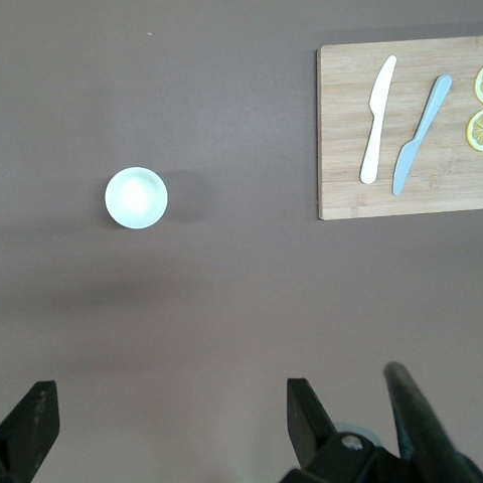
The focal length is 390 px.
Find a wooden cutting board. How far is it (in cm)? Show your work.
Position in the image: (453, 176)
Opposite edges: (413, 40), (423, 213)
Size in pixels = √((423 - 413)² + (213 - 40)²) = 173 px
Real size ≈ 24.0 cm
Distance from the camera = focal length × real size / size in pixels = 390 × 24.0 / 173 = 54.1 cm
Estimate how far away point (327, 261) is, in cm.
59.2
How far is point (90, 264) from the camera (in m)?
0.577
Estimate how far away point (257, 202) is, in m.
0.571
